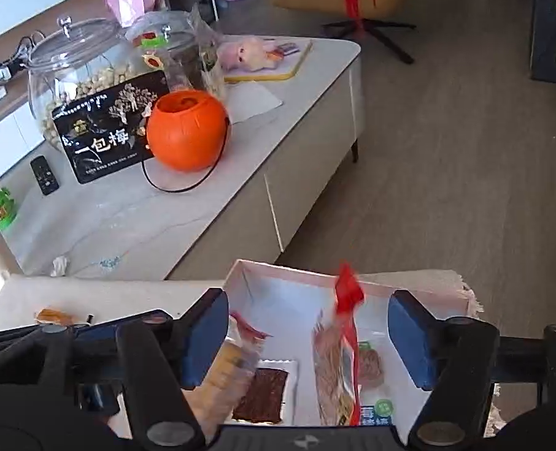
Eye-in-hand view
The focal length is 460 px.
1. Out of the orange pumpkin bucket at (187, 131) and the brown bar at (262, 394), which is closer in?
brown bar
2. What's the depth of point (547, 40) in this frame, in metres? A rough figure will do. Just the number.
1.52
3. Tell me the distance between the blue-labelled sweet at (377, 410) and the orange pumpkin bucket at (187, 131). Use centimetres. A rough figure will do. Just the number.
55
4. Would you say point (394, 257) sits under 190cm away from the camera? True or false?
True
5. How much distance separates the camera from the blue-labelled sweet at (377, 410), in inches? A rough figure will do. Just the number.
13
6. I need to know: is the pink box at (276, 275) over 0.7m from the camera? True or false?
False
